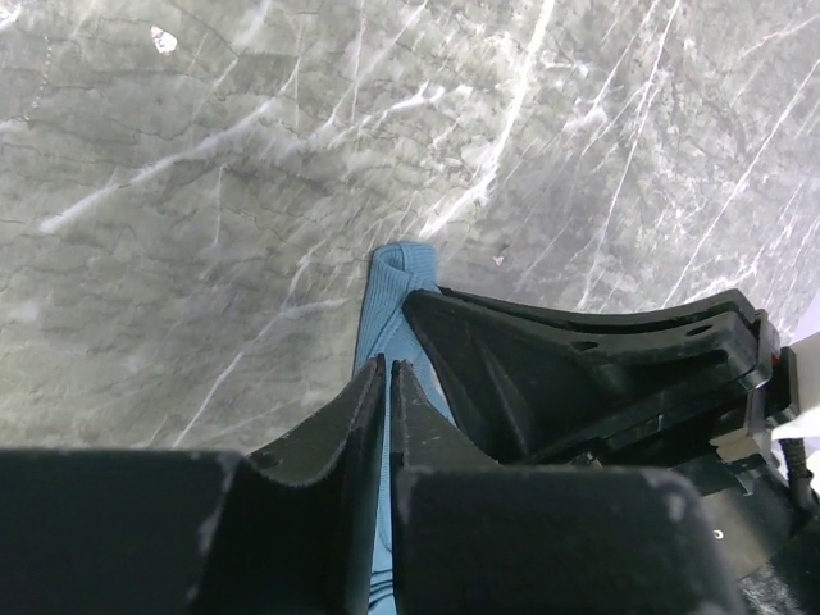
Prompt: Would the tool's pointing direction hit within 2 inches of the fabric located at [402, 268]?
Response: Yes

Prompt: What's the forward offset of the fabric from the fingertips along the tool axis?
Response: ~2.9 inches

